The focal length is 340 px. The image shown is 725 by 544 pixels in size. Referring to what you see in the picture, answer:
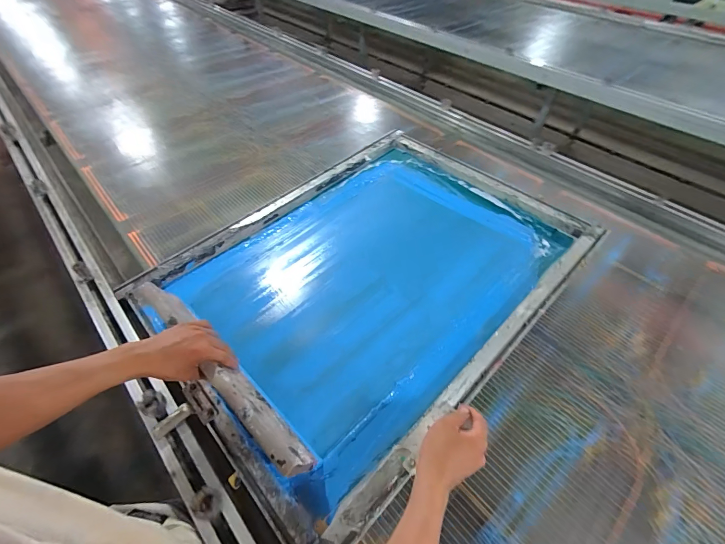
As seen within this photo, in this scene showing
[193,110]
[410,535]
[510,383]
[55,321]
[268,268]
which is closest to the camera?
[410,535]

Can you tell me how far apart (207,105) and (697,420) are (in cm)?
169.2

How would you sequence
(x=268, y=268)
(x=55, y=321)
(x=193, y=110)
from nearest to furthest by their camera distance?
1. (x=268, y=268)
2. (x=193, y=110)
3. (x=55, y=321)

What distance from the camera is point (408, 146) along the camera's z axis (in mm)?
1081

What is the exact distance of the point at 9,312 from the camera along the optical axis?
1.784 metres

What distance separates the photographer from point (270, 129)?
1.285m

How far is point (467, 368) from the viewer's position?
600mm

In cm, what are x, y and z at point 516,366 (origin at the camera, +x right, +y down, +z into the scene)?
(30.6, 18.8, 67.4)

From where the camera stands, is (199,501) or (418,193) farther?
(418,193)

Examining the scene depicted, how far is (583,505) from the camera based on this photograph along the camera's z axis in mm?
527

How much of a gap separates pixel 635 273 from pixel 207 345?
0.974m

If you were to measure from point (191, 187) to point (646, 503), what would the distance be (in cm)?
124.9

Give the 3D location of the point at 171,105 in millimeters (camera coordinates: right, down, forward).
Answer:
(-755, -659, 1340)

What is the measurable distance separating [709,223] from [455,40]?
1629 millimetres

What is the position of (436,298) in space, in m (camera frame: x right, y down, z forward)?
(0.162, 0.058, 0.748)

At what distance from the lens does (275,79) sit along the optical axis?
160.9 cm

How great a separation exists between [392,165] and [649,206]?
75.6 cm

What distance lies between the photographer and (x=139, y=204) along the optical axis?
3.095ft

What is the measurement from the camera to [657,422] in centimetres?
61.1

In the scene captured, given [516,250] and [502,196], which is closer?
[516,250]

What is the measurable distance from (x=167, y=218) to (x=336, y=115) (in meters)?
0.795

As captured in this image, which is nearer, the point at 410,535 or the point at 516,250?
the point at 410,535

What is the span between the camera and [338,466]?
0.533 m
